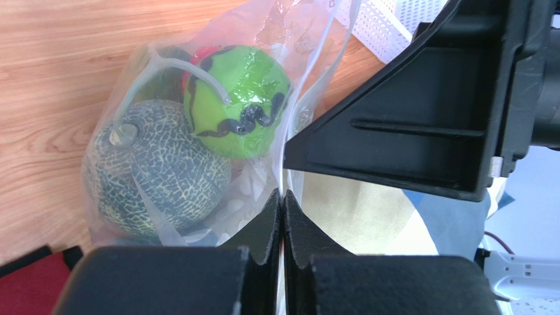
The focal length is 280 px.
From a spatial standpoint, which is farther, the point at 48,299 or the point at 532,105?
the point at 48,299

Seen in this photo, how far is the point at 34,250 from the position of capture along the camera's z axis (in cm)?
24.7

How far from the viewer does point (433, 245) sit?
1.082 feet

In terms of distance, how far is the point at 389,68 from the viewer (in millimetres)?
112

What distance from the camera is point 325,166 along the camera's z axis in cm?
12.7

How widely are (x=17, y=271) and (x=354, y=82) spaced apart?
52.1 centimetres

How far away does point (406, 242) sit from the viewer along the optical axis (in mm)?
305

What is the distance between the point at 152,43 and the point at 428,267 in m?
0.353

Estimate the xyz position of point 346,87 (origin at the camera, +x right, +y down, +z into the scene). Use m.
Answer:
(0.115, -0.133, 0.519)

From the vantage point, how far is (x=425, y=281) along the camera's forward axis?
0.103ft

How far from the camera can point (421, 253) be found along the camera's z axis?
31.4 cm

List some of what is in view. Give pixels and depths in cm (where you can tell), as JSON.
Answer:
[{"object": "netted grey-green melon", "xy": [154, 174], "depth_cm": 18.6}, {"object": "bright green ball", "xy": [240, 105]}, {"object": "bag", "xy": [309, 78]}]

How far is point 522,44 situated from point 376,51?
502 mm

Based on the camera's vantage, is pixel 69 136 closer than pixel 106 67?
Yes

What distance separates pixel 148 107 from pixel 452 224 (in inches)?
14.51

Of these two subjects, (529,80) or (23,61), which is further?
(23,61)

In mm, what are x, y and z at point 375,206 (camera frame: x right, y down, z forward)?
(95, 49, 297)

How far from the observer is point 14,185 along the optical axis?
0.245 m
